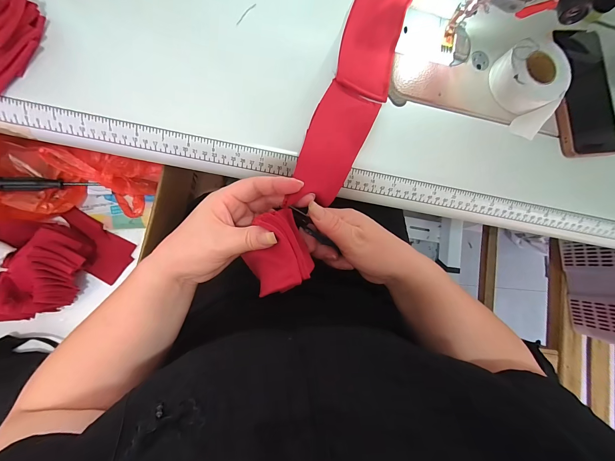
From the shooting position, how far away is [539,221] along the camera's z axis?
355 millimetres

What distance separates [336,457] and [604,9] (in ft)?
1.955

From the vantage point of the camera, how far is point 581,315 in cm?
62.3

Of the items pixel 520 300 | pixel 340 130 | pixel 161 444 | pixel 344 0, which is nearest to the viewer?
pixel 161 444

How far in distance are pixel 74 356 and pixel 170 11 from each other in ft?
1.184

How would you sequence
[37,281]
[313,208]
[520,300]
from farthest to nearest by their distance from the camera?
[520,300] → [37,281] → [313,208]

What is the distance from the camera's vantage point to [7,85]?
0.867 feet

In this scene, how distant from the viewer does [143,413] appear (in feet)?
0.622

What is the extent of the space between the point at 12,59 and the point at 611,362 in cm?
112.8

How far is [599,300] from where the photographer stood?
24.21 inches

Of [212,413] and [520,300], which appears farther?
[520,300]

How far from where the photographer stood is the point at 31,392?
0.247m

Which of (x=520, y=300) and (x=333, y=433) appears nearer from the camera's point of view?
(x=333, y=433)

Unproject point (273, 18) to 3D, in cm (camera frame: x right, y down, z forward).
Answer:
(-3.9, -24.2, 32.3)

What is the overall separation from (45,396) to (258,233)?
0.761 ft

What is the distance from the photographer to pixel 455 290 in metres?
0.283

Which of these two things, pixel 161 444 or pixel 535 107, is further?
pixel 535 107

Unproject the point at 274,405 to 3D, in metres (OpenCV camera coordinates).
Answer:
(-0.023, 0.120, 0.194)

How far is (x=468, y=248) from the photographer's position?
3.548ft

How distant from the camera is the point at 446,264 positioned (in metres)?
1.002

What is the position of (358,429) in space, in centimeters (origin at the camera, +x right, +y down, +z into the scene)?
(3.4, 13.4, 19.1)

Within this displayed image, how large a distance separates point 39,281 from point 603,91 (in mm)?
867

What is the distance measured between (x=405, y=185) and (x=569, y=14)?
18.5cm
